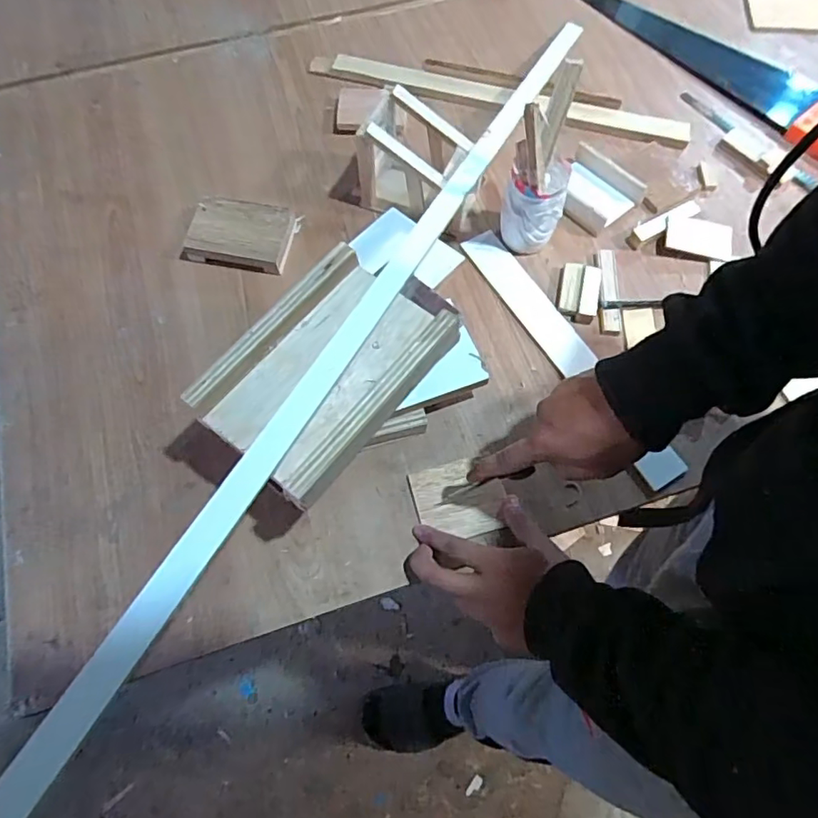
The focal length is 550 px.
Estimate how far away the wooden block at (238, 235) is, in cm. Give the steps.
Edges: (188, 226), (291, 243)
Actual span ≈ 12.1 cm
Span in pixels = √((291 - 188)² + (243 - 226)²) = 104 px
Depth = focal length × actual span / span in pixels = 550 × 12.1 / 104 = 64.0 cm
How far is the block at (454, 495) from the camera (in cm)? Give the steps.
Edges: (409, 492), (505, 492)
Actual span ≈ 9.1 cm
Span in pixels = 505 - 409 = 96 px
Depth = focal length × actual span / span in pixels = 550 × 9.1 / 96 = 52.1 cm
